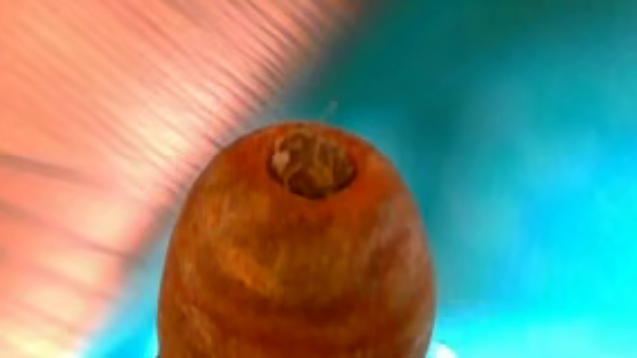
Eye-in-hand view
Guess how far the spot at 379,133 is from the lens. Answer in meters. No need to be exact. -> 0.13 m.
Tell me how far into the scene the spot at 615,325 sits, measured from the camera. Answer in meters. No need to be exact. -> 0.15 m.
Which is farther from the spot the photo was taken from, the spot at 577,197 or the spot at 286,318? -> The spot at 577,197.
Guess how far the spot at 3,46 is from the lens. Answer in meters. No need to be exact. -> 0.13 m.
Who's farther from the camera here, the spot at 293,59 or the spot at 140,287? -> The spot at 140,287.
